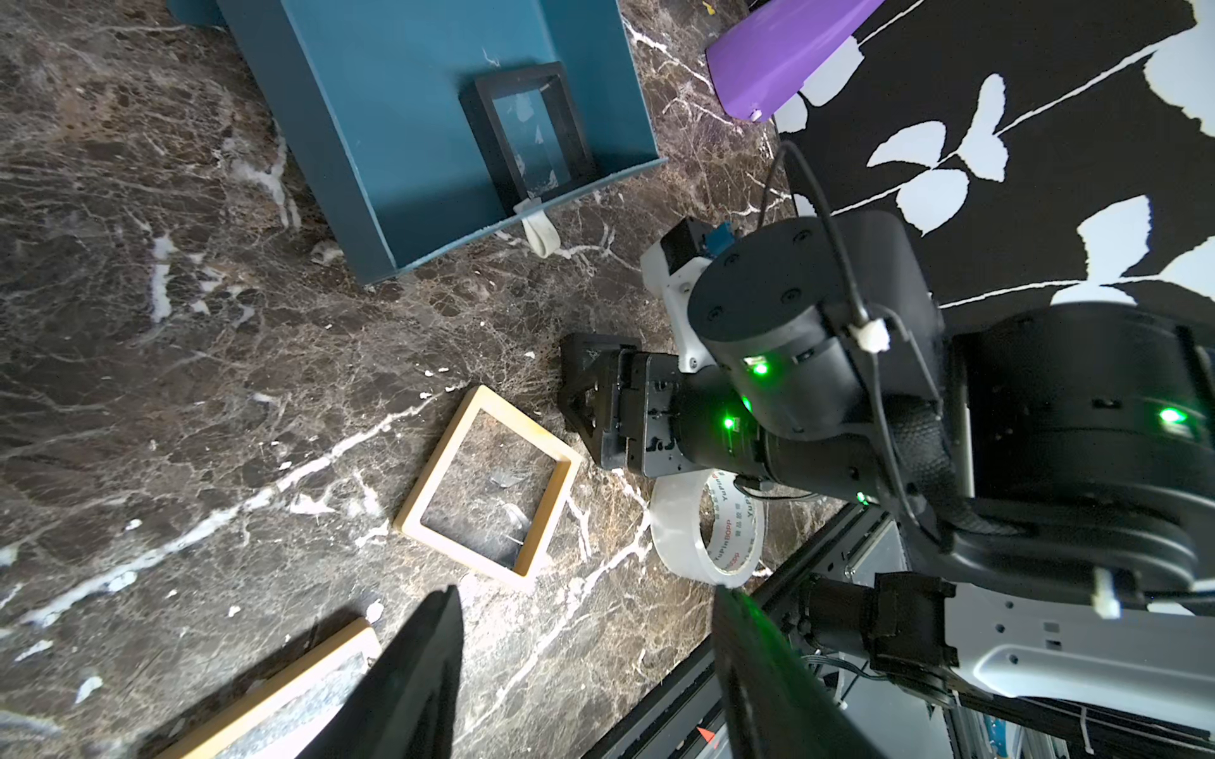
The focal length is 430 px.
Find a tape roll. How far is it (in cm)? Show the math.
Location: (723, 562)
Opposite edges: (650, 515), (763, 536)
Apparent span = sqrt((763 - 650)**2 + (536 - 515)**2) = 115 px
True span ~ 10.2 cm
Depth = focal length * true span / apparent span = 430 * 10.2 / 115 = 38.1 cm
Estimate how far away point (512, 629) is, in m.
0.270
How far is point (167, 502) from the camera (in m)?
0.186
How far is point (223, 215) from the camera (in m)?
0.215
